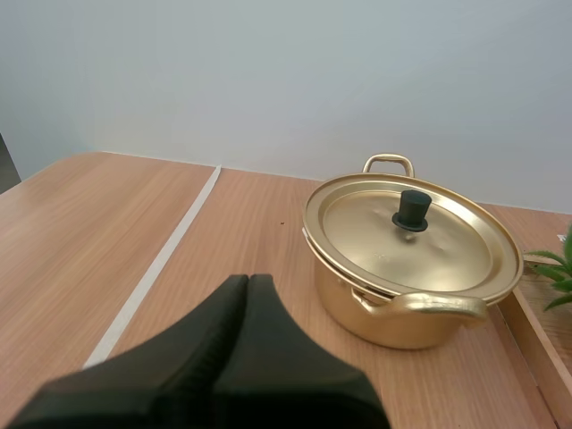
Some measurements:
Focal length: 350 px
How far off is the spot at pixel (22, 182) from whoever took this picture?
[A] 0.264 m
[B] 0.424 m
B
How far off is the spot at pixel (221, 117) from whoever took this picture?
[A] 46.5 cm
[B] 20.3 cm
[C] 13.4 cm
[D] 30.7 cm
A
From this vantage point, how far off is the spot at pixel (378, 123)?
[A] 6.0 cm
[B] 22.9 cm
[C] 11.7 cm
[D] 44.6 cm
D
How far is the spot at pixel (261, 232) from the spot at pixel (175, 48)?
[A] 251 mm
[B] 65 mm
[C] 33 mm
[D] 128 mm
A
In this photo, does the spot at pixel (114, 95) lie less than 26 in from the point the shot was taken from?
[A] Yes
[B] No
A
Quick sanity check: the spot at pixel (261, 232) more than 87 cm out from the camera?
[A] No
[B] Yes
A
